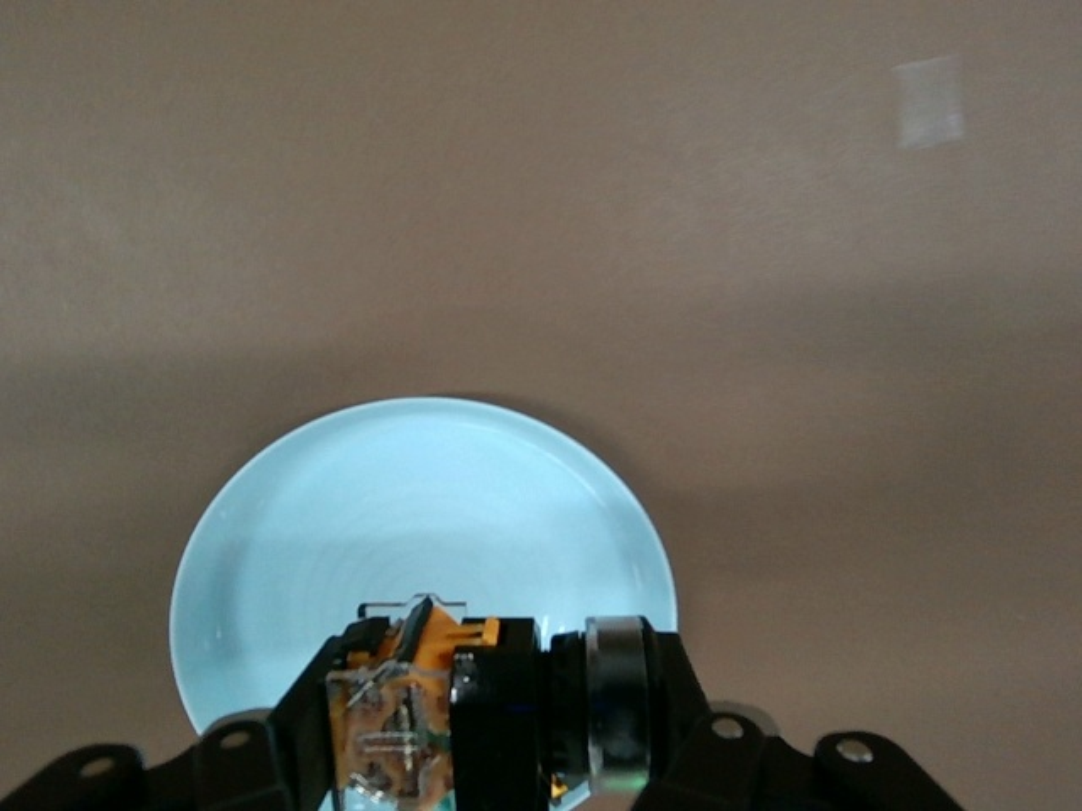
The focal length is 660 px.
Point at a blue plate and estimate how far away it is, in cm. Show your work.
Location: (421, 506)
Edge pixels: (173, 592), (631, 493)
Size in pixels = sqrt((631 - 173)**2 + (592 - 493)**2) = 469 px
Physical size ~ 16.6 cm
Distance = focal length * physical size / size in pixels = 660 * 16.6 / 469 = 23.4 cm
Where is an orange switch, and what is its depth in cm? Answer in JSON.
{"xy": [406, 718], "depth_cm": 12.2}
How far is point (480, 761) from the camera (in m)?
0.12
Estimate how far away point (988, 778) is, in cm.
29.6
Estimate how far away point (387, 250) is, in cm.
23.2
